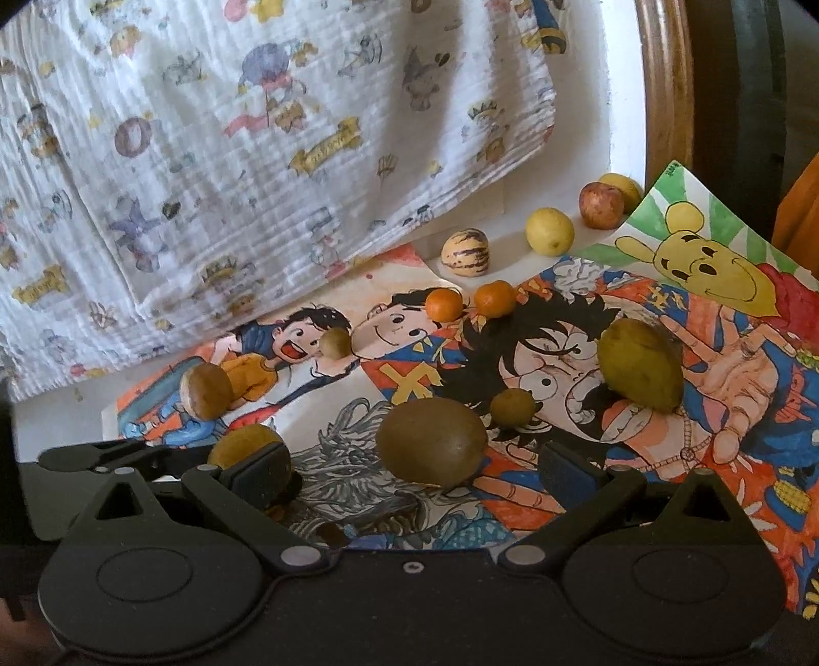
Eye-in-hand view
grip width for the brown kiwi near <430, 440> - 6.2 centimetres
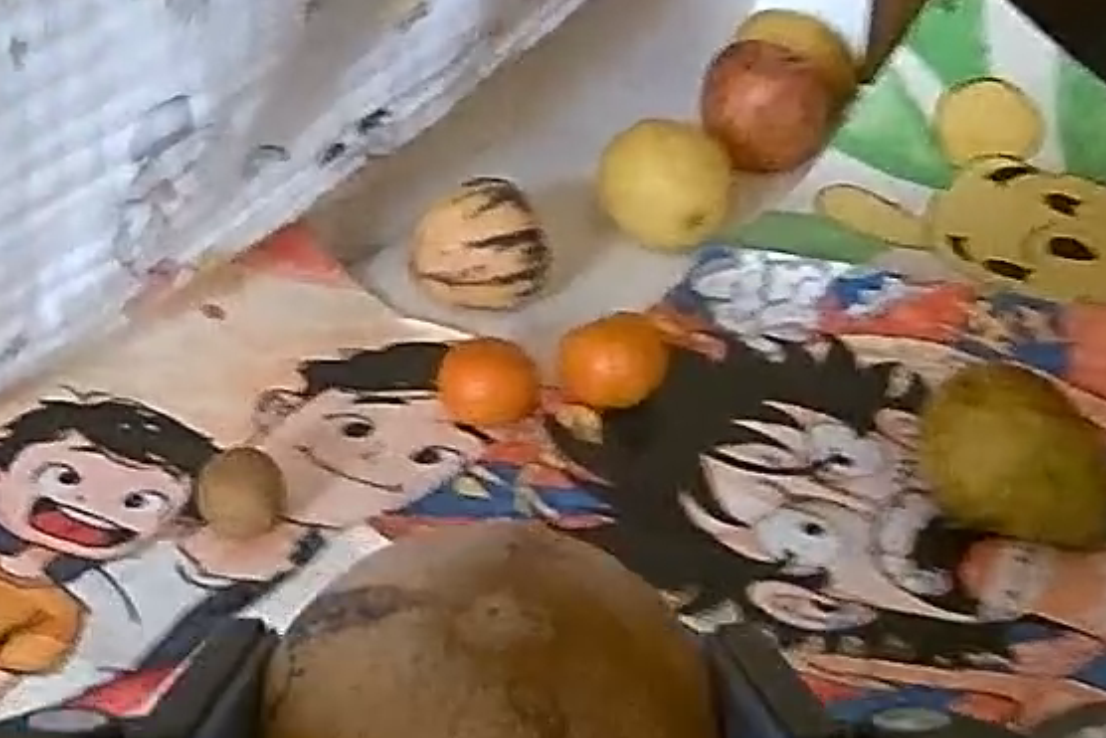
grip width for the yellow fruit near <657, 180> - 5.7 centimetres
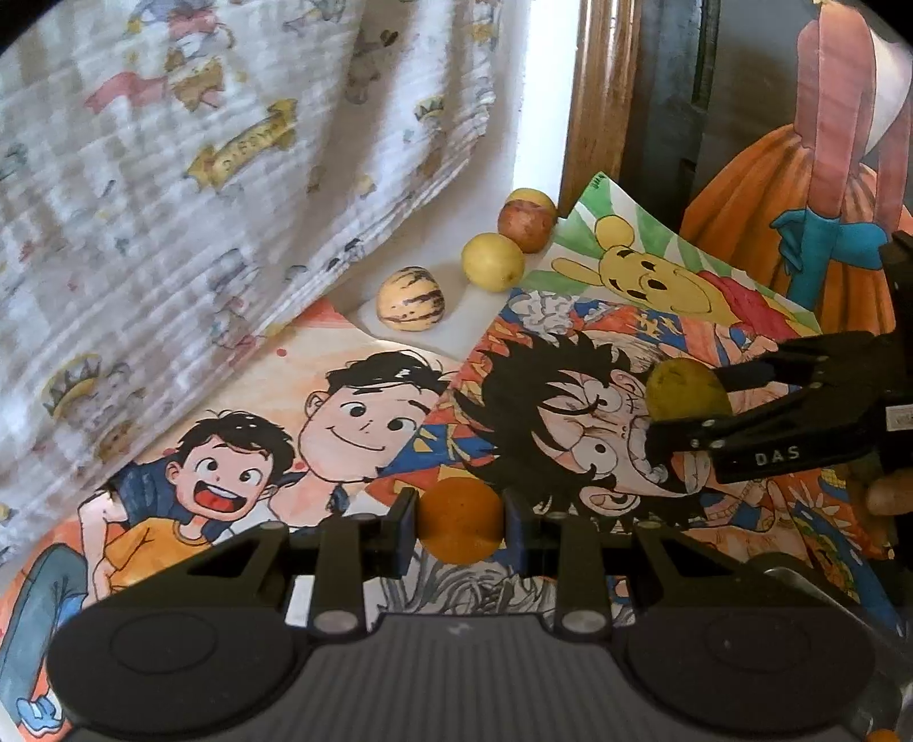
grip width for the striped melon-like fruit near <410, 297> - 5.1 centimetres
